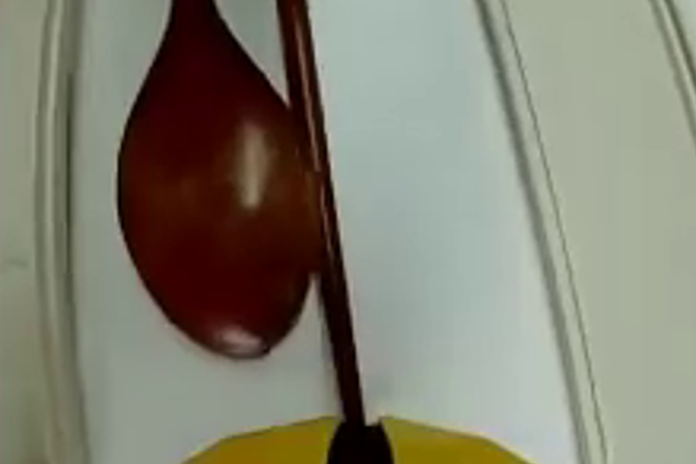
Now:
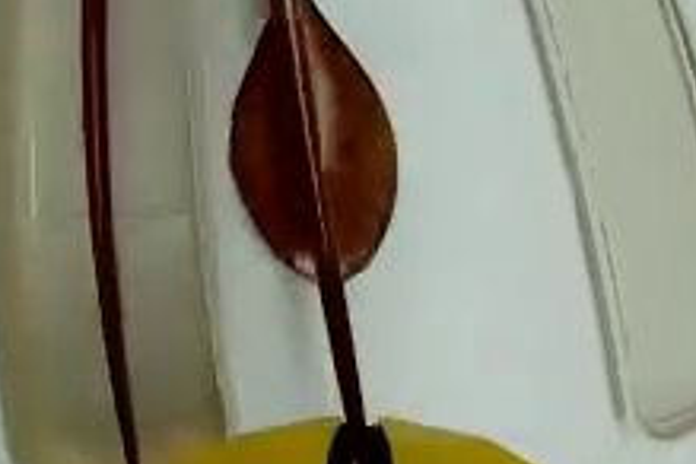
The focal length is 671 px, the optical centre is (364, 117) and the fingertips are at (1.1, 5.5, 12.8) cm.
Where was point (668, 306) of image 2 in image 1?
[662, 388]
